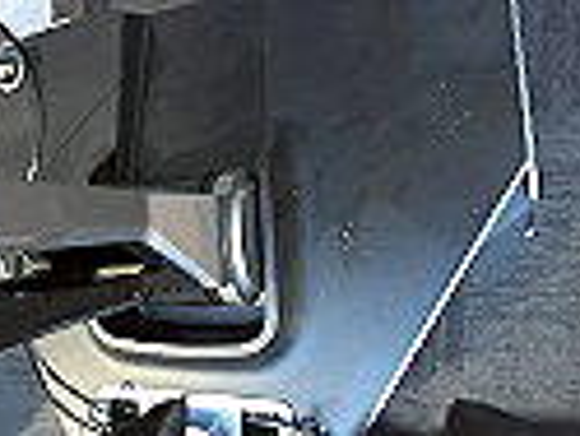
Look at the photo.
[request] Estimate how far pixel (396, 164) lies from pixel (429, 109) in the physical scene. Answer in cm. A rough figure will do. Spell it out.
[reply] Six centimetres
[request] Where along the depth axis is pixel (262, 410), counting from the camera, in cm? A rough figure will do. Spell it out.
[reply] Thirty-nine centimetres
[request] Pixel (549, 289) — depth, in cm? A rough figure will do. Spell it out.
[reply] Sixty-one centimetres
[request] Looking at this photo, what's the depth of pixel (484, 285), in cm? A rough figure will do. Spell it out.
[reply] Sixty-three centimetres
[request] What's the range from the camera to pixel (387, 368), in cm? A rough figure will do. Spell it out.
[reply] Thirty-seven centimetres
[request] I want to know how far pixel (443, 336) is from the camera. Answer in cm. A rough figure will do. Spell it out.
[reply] Sixty-four centimetres
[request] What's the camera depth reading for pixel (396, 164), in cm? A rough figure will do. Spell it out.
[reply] Thirty-nine centimetres
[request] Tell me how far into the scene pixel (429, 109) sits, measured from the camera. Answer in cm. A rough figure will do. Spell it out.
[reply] Thirty-eight centimetres
